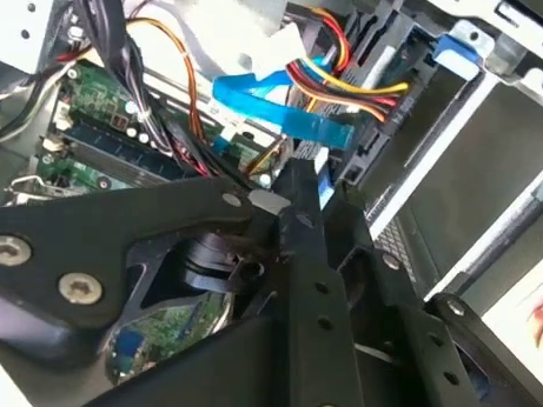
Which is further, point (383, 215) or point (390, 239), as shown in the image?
point (390, 239)

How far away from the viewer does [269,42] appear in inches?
7.50

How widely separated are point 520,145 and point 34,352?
9.11 inches

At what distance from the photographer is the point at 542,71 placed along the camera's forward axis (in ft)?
0.565

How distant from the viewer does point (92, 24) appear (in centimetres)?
21.8

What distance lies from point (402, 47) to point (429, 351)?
14.2 centimetres

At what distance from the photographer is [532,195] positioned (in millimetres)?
188

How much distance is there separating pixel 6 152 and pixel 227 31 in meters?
0.192

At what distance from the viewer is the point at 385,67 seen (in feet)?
0.605

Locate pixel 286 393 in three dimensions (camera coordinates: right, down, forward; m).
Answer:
(0.002, 0.027, 0.064)

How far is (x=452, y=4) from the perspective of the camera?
15.3 centimetres

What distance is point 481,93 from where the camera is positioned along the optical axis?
0.182m

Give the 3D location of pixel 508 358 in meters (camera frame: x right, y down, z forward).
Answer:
(0.053, 0.035, 0.101)

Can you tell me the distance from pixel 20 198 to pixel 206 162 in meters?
0.156

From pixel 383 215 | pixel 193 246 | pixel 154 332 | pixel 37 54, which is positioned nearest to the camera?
pixel 193 246

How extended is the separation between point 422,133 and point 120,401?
0.545ft

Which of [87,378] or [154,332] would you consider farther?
[154,332]

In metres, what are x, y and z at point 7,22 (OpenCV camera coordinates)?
(-0.092, -0.063, 0.167)

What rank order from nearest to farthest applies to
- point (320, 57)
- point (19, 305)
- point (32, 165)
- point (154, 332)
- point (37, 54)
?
point (19, 305)
point (37, 54)
point (320, 57)
point (32, 165)
point (154, 332)

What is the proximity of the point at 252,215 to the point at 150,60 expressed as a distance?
0.247 metres

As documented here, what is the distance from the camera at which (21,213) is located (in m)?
0.077

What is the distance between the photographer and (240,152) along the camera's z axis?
33.6 centimetres
